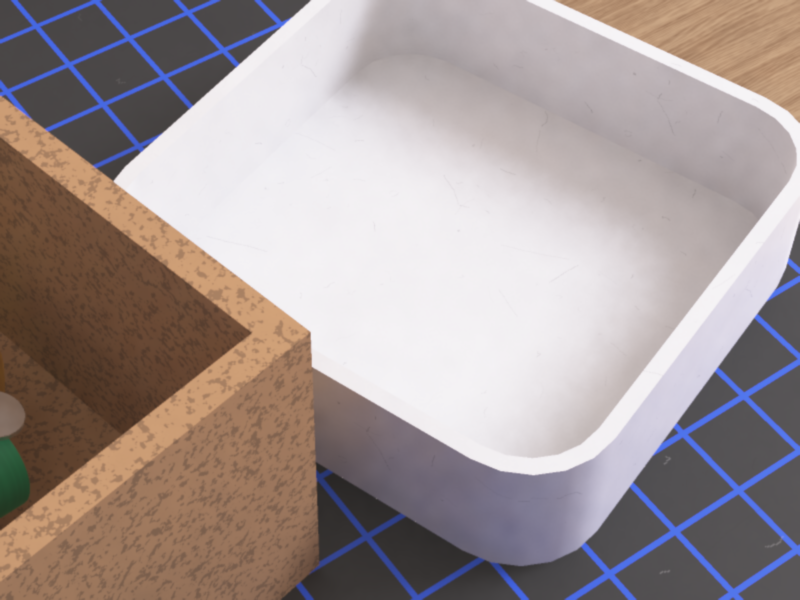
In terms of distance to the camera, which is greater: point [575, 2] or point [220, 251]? Point [575, 2]
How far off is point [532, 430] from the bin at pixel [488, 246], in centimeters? 8.3 cm
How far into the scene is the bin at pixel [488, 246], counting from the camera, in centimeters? 64.3 cm
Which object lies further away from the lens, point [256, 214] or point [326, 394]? Point [256, 214]
